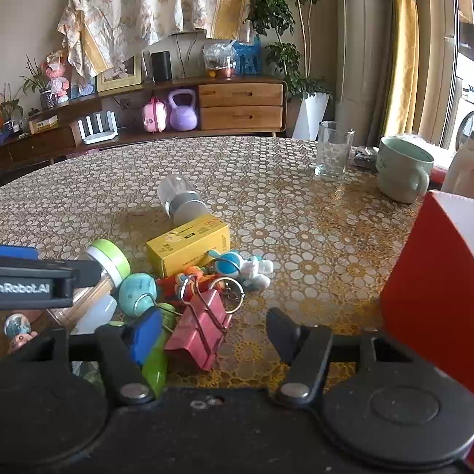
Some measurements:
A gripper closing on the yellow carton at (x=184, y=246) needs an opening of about 4 centimetres.
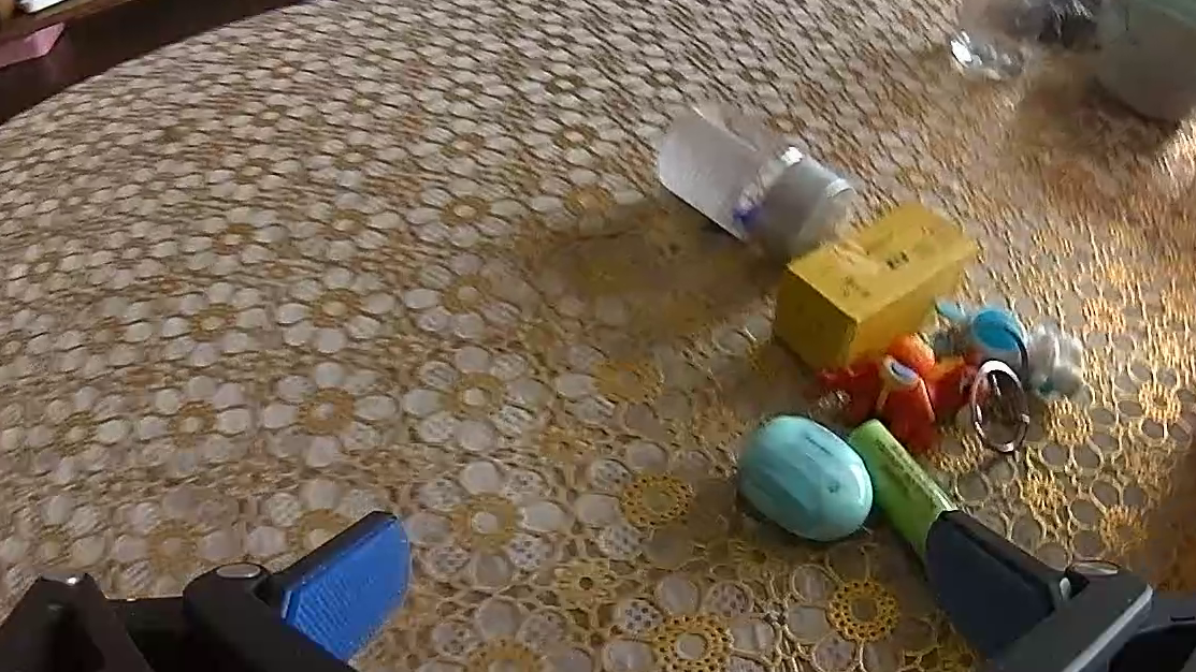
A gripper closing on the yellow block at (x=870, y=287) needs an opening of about 4 centimetres.
